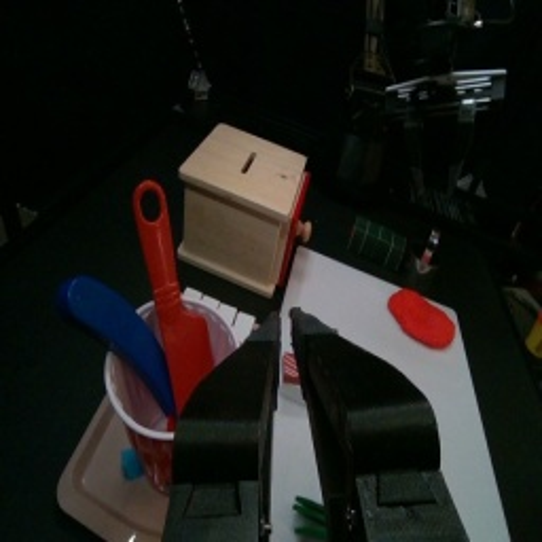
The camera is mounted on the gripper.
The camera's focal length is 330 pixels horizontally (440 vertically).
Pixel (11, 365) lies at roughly 0.376 m from the camera.
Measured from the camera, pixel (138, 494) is 0.320 m away.
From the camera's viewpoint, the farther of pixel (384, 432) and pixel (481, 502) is pixel (481, 502).
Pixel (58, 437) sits 0.340 m from the camera.
